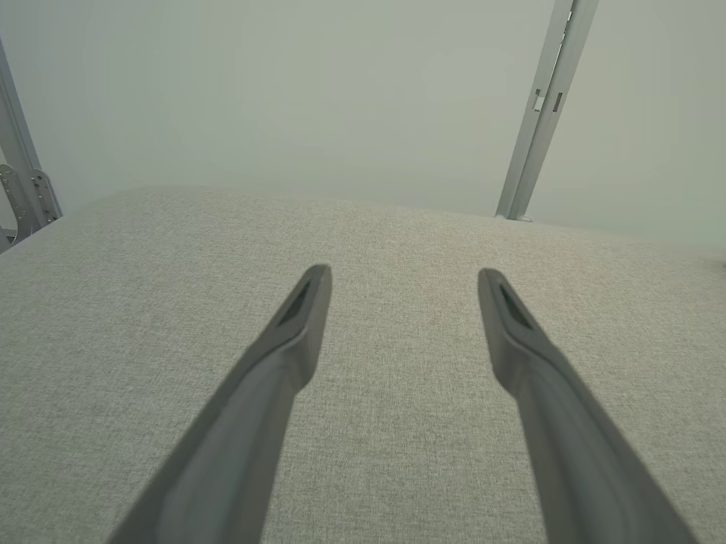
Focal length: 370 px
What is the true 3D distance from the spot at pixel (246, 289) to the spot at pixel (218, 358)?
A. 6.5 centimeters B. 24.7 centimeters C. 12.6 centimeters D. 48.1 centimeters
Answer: A. 6.5 centimeters
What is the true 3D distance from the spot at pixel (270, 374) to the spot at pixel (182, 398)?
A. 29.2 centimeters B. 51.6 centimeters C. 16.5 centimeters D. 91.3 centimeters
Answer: C. 16.5 centimeters
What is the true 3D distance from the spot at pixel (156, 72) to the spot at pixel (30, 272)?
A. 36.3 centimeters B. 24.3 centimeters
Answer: A. 36.3 centimeters
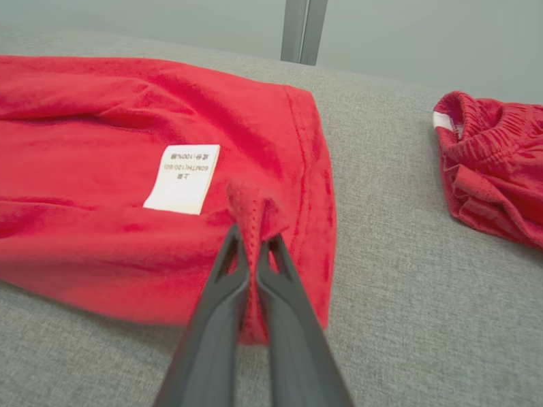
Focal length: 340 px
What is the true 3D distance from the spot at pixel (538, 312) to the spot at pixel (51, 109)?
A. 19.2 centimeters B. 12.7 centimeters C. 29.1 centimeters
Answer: C. 29.1 centimeters
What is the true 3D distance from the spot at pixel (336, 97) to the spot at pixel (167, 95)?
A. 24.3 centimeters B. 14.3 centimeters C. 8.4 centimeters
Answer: B. 14.3 centimeters
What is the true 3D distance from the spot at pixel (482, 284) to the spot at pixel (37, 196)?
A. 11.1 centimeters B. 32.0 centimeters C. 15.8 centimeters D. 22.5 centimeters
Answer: D. 22.5 centimeters
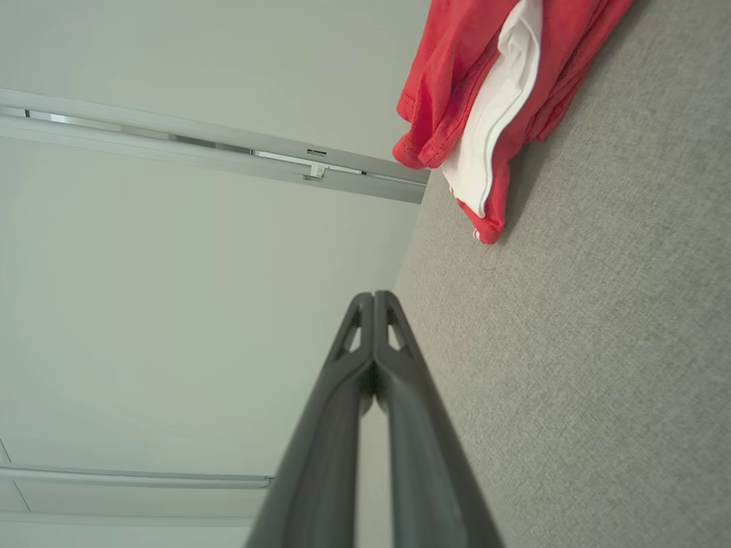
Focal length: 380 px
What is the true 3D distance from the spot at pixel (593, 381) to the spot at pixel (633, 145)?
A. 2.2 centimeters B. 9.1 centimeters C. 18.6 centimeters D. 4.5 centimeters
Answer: B. 9.1 centimeters
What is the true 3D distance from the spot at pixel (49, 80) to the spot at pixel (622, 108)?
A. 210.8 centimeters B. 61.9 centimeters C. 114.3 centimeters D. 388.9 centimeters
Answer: B. 61.9 centimeters
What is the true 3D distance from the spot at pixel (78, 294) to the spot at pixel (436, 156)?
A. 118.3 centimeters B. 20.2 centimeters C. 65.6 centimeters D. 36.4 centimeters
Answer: C. 65.6 centimeters
